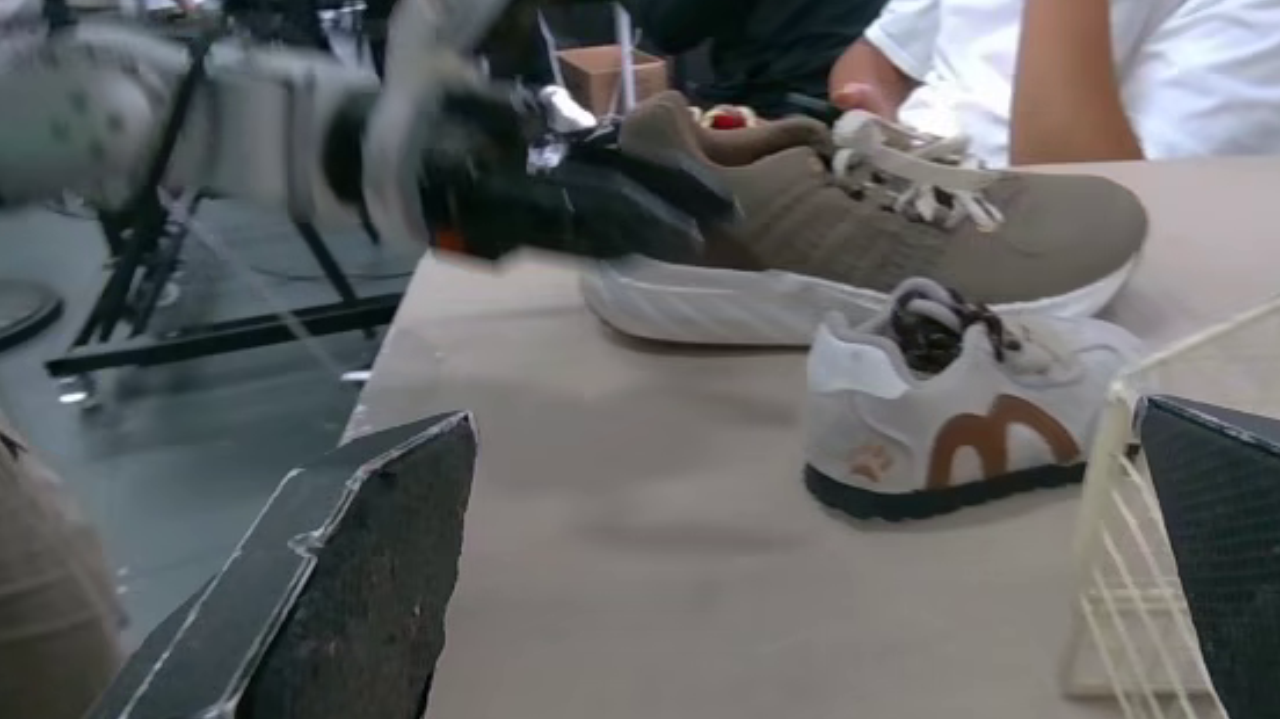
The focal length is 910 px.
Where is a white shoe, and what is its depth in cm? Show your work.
Location: (947, 404)
Edge pixels: (972, 307), (972, 504)
Span in the image = 504 - 307 = 197 px
Actual span ≈ 7.0 cm
Depth = focal length × actual span / span in the image = 910 × 7.0 / 197 = 32.3 cm
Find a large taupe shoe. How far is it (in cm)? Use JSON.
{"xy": [859, 207], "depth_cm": 41.0}
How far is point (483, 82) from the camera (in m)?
0.324
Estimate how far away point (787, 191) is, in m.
0.406
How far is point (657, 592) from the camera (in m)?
0.294
